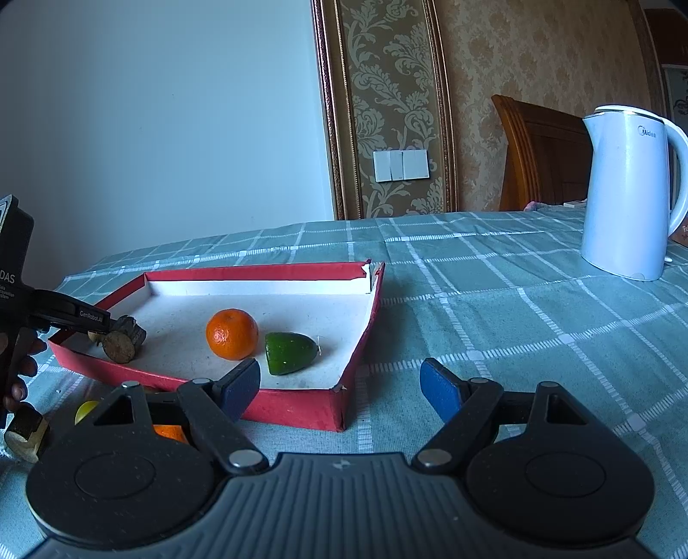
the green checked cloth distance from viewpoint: 263 millimeters
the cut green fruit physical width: 40 millimeters
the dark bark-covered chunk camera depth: 244 millimeters
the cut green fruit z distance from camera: 225 millimeters
